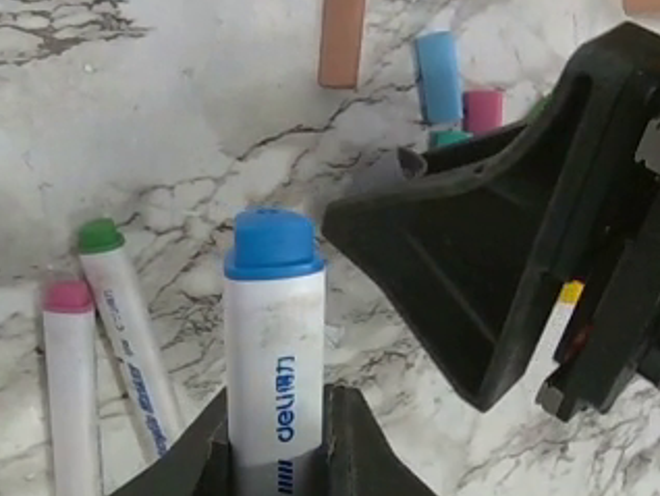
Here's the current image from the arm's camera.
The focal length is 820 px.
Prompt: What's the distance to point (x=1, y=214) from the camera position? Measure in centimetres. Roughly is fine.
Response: Approximately 21 centimetres.

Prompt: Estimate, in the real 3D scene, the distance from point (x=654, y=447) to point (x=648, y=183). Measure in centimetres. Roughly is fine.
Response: Approximately 30 centimetres.

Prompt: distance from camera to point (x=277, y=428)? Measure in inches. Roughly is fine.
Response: Approximately 4 inches.

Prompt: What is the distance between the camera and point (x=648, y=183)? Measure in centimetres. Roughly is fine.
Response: Approximately 18 centimetres.

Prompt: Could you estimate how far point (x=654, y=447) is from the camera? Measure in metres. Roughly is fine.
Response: Approximately 0.43 metres.

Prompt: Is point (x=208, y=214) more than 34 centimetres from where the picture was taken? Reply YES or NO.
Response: NO.

